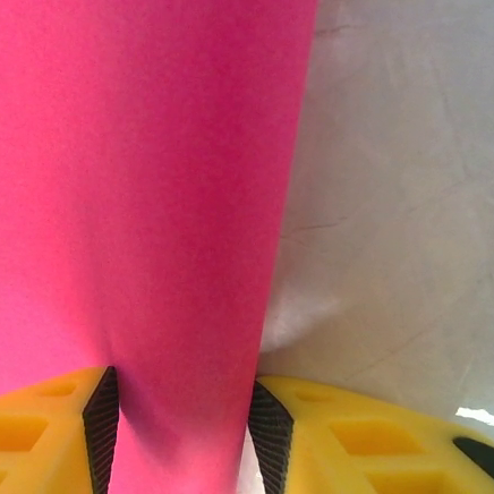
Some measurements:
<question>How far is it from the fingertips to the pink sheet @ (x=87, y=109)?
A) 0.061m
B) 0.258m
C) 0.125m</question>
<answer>A) 0.061m</answer>
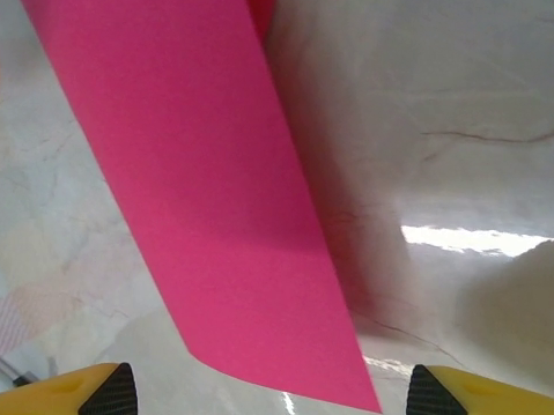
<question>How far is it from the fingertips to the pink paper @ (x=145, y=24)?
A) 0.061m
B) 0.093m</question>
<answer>B) 0.093m</answer>
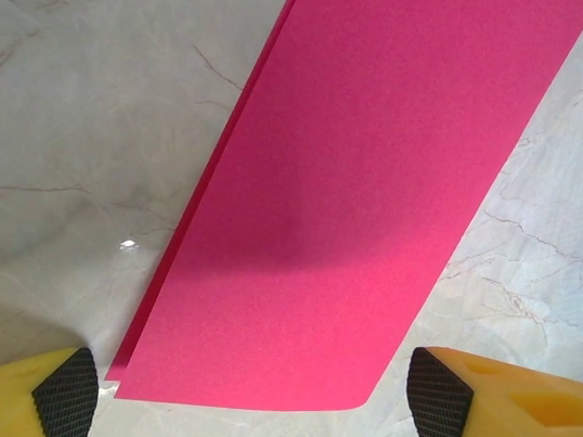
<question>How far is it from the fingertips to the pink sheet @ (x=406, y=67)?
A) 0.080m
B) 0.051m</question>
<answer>A) 0.080m</answer>
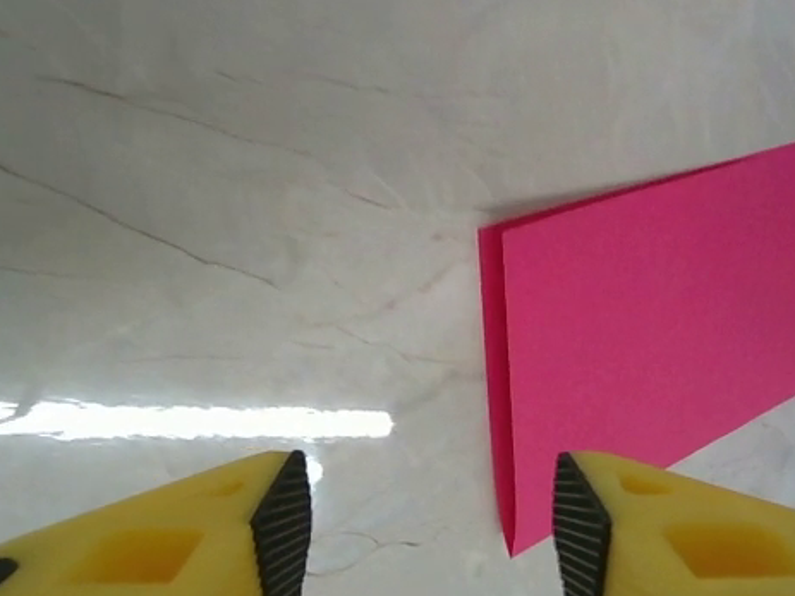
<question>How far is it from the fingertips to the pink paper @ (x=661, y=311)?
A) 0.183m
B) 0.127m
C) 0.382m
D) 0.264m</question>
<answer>B) 0.127m</answer>
